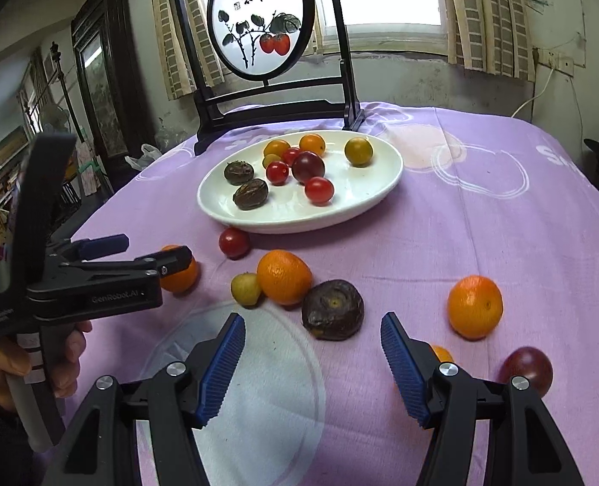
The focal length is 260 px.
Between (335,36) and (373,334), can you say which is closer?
(373,334)

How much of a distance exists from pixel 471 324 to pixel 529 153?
370 mm

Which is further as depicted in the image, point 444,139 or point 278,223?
point 444,139

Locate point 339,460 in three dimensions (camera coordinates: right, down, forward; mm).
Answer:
(21, 126, 113)

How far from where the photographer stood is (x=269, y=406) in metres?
0.147

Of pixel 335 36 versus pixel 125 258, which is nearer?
pixel 125 258

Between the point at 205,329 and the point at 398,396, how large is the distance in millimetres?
158

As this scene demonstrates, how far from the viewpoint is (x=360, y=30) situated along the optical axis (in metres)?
0.788

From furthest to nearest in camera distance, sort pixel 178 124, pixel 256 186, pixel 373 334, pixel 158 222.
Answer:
pixel 178 124 → pixel 158 222 → pixel 256 186 → pixel 373 334

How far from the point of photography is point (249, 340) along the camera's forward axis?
189mm

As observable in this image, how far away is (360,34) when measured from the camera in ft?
2.621

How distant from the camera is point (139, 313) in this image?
0.228 meters

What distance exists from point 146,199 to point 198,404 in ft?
1.470

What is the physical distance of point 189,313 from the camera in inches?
8.59

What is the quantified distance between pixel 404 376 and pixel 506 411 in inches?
1.66

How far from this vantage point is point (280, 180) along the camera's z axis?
0.335 m

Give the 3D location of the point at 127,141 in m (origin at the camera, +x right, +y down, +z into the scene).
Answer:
(-1.061, -0.625, 1.281)

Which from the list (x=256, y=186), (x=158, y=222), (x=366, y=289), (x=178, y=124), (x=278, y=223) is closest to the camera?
(x=366, y=289)

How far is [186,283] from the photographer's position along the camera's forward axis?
22.9 centimetres

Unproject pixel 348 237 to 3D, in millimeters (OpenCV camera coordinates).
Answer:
(48, -6, 252)

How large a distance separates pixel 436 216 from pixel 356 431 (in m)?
0.218

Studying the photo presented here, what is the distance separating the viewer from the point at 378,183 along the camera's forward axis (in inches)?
11.74

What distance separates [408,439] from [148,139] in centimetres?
180.7
